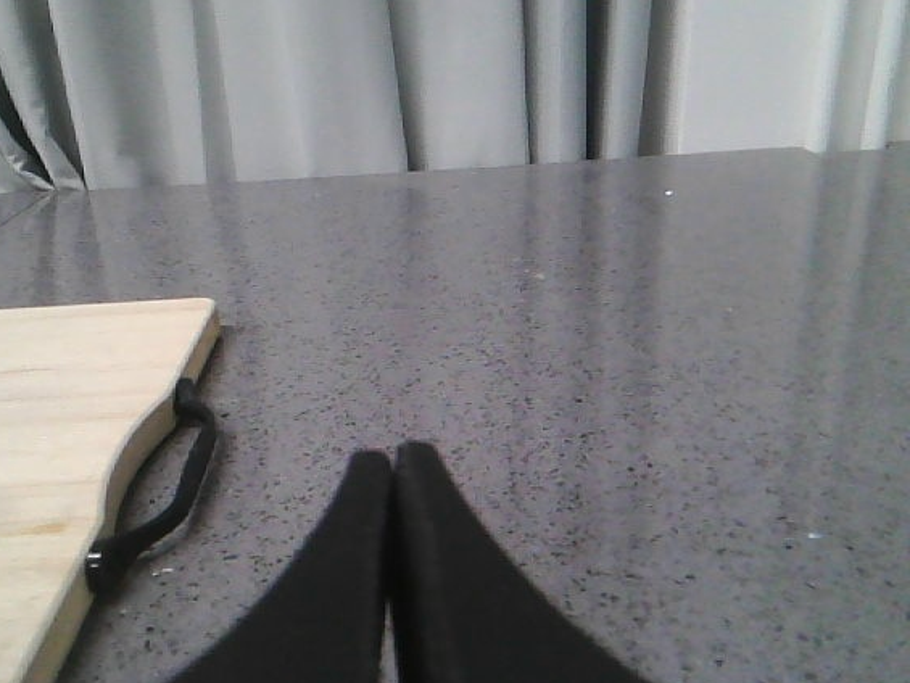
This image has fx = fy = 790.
Depth to the black handle, please.
a) 6.1 cm
b) 11.9 cm
c) 23.3 cm
c)
State the lateral offset of the black handle with respect to the gripper tips.
a) 8.5 cm right
b) 8.5 cm left
b)
